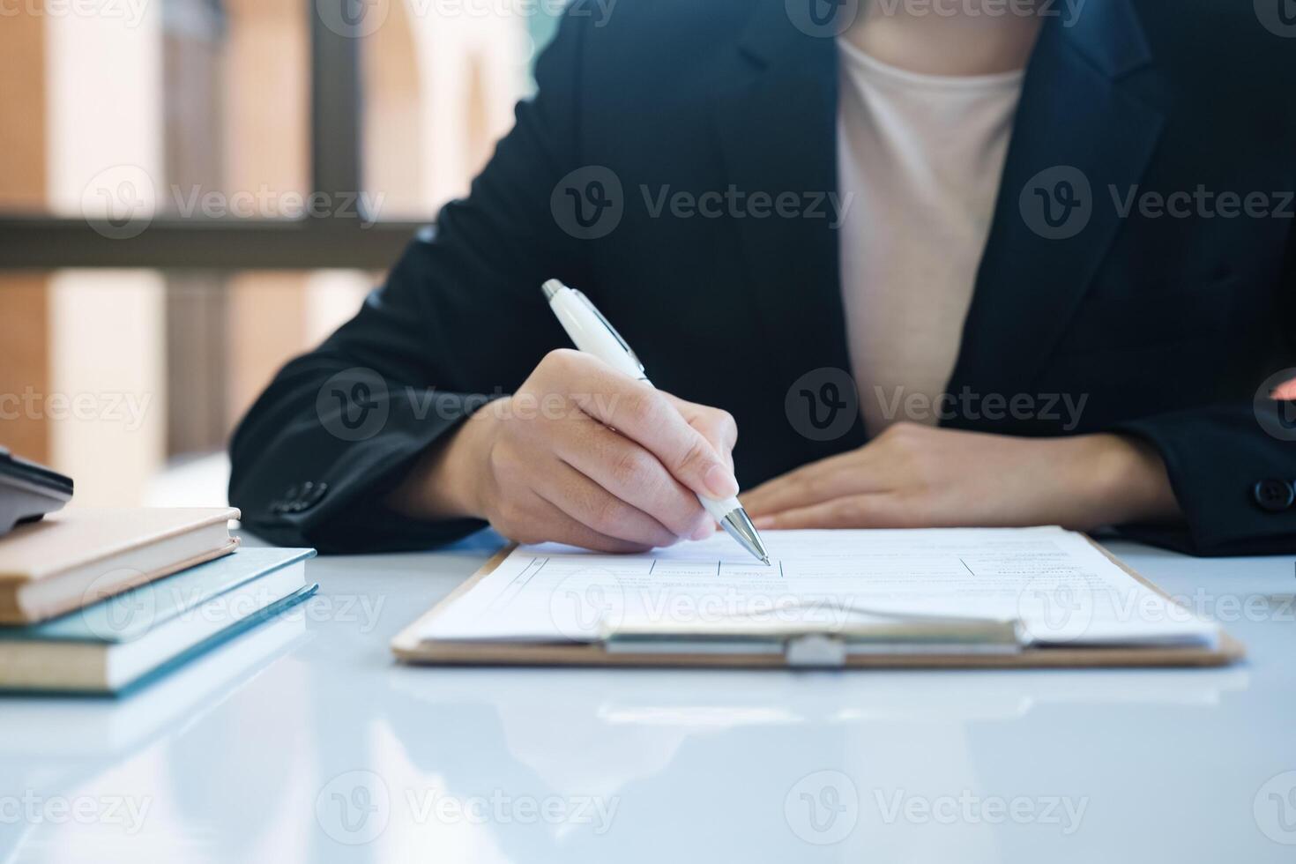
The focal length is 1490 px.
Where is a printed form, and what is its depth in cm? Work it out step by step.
Pixel: (829, 592)
Opposite edges: (427, 624), (1210, 624)
Span in the image = 1210 - 427 = 783 px
Actual span ~ 20.7 cm
Distance = focal length * actual span / span in the image = 1490 * 20.7 / 783 = 39.4 cm
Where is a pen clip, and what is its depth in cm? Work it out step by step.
Pixel: (609, 326)
Opposite edges: (573, 287), (643, 369)
Span in the image = sqrt((643 - 573)**2 + (369 - 287)**2) = 108 px
Actual span ~ 3.5 cm
Distance = focal length * actual span / span in the image = 1490 * 3.5 / 108 = 48.3 cm
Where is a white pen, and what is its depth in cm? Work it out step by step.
Pixel: (628, 361)
Opposite edges: (552, 279), (767, 563)
Span in the image = sqrt((767 - 552)**2 + (563 - 279)**2) = 356 px
Actual span ~ 11.4 cm
Distance = focal length * actual span / span in the image = 1490 * 11.4 / 356 = 47.7 cm
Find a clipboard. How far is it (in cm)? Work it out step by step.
Pixel: (780, 659)
Opposite edges: (391, 645), (1240, 651)
Span in the image = sqrt((1240 - 391)**2 + (651 - 645)**2) = 849 px
Actual span ~ 20.0 cm
Distance = focal length * actual span / span in the image = 1490 * 20.0 / 849 = 35.1 cm
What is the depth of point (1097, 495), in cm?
50.7
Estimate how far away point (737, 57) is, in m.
0.634
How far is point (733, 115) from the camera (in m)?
0.621
